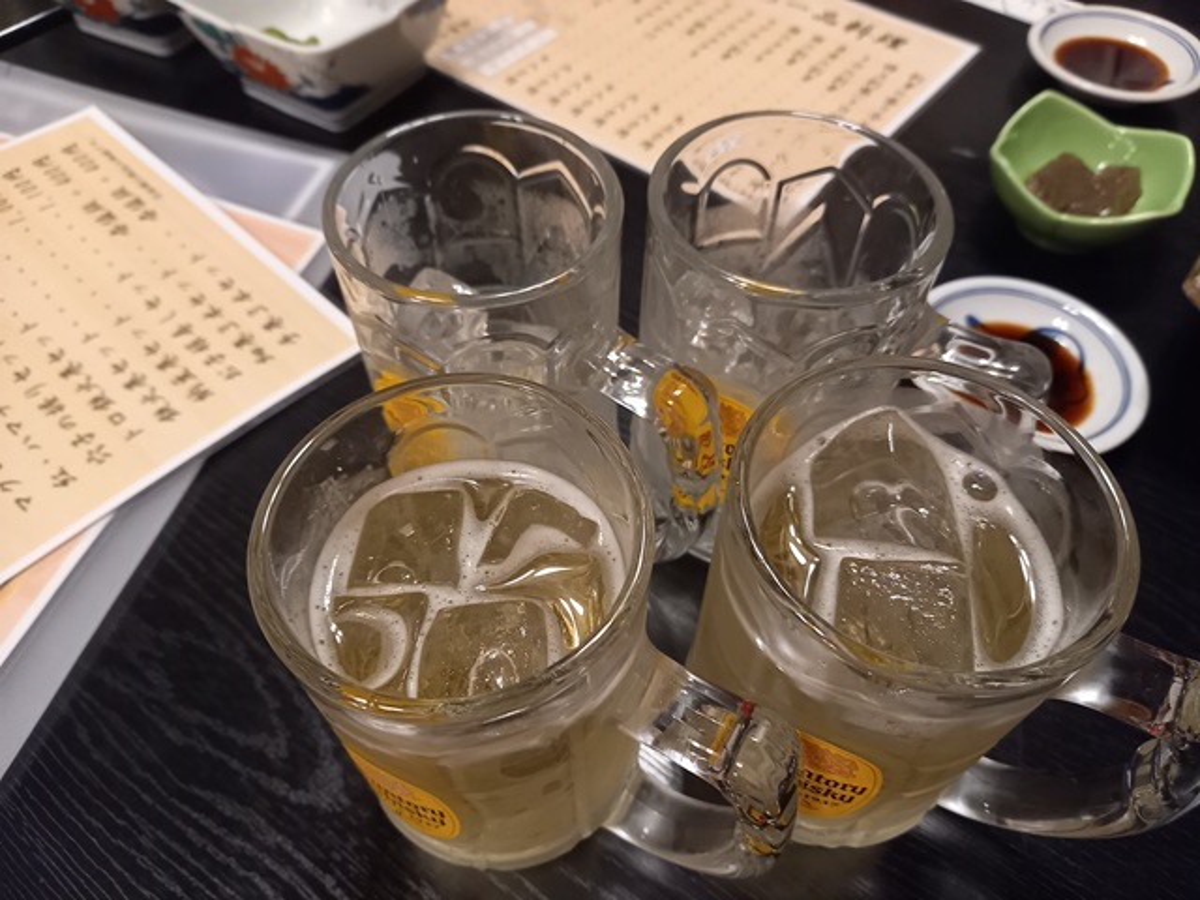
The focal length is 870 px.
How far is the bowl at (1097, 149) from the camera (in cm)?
39.1
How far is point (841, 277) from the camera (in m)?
0.232
